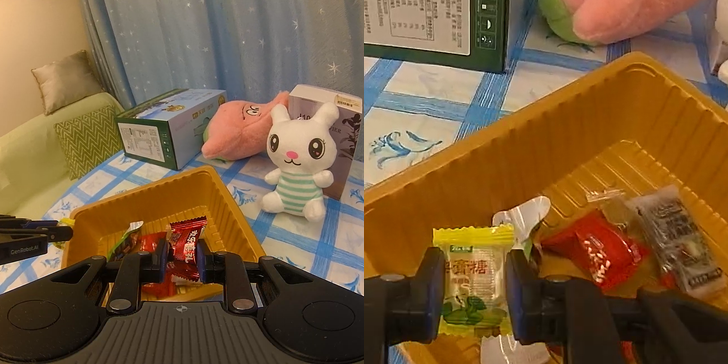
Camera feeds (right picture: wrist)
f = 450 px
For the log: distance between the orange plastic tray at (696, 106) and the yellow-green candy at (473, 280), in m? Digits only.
0.245

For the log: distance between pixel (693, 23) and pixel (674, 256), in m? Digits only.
0.406

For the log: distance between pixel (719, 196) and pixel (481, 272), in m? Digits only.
0.247

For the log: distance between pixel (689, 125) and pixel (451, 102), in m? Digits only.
0.213

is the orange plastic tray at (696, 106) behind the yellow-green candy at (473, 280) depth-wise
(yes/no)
yes

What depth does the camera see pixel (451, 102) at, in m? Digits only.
0.401

